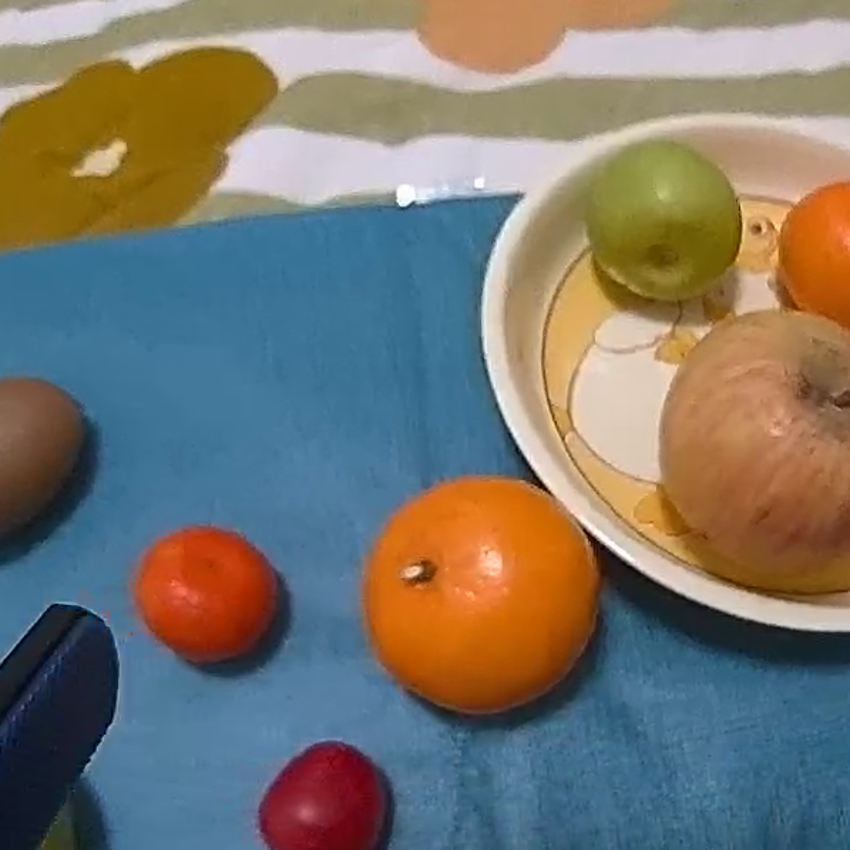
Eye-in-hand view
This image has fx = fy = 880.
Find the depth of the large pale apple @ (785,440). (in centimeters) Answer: 20.0
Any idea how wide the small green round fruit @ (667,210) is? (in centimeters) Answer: 5.0
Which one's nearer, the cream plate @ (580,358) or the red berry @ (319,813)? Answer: red berry
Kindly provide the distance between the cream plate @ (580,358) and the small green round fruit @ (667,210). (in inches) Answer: 2.2
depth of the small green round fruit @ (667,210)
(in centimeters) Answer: 27.0
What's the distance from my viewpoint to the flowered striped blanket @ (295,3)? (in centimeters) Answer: 72.4
